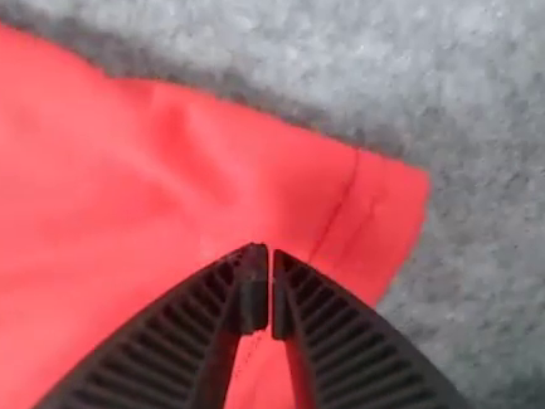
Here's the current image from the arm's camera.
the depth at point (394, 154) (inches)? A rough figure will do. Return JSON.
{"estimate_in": 5}
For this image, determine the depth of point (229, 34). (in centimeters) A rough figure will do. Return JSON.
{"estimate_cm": 12}
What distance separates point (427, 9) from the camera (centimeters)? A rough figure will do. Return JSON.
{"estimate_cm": 12}
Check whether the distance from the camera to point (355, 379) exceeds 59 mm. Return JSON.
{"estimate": true}
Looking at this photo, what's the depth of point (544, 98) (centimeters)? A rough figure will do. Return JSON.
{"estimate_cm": 12}
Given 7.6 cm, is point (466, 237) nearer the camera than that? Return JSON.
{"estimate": false}
